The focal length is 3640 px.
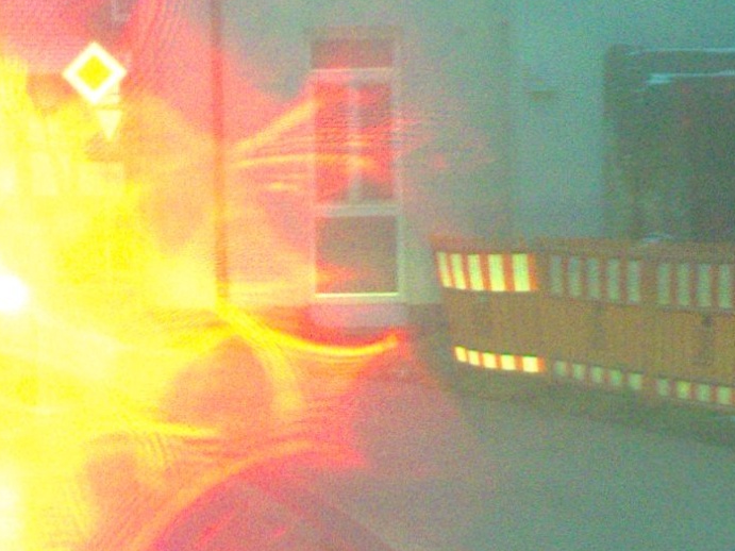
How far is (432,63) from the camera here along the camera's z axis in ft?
116

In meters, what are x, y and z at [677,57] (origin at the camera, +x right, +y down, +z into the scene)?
(2.42, -1.69, 28.59)

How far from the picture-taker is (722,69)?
30.1 metres

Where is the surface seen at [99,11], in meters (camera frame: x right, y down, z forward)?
(-3.31, -3.24, 44.84)

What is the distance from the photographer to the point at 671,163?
28.0 meters

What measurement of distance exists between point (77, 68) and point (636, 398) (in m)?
22.1

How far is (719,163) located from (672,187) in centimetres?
40

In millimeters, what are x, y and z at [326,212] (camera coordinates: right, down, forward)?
(-397, -601, 35131)

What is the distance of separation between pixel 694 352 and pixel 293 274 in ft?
43.1

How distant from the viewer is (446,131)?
35.2m

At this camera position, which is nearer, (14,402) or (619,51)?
(14,402)

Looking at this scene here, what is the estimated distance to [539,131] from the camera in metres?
35.1

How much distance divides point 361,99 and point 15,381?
12.9 meters

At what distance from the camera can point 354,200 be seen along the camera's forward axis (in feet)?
116

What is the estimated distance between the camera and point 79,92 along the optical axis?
44.8 m

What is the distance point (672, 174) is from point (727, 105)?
87.8 inches

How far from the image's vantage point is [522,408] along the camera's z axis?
2533 centimetres

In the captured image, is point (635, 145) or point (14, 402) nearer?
point (14, 402)

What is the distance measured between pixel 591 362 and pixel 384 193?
37.0 ft

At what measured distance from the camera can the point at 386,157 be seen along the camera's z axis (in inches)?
1392
